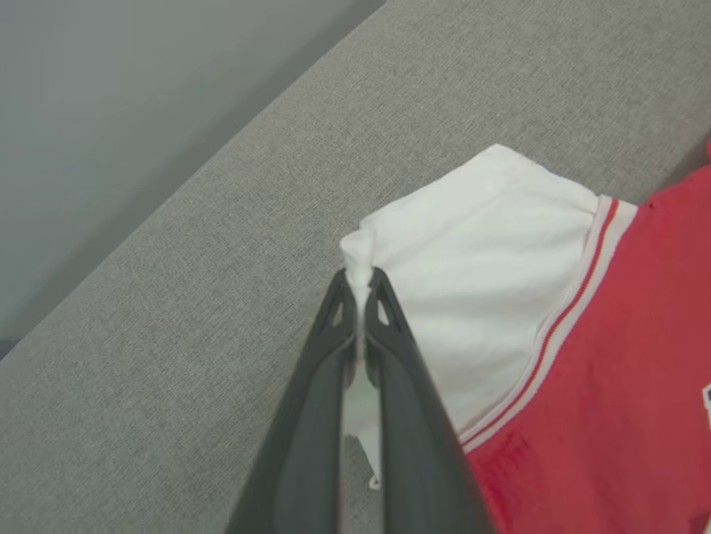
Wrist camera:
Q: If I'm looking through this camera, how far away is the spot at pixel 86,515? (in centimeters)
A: Close to 18.8 centimeters.
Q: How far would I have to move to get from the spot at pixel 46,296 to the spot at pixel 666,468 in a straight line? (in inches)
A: Looks like 25.1 inches.
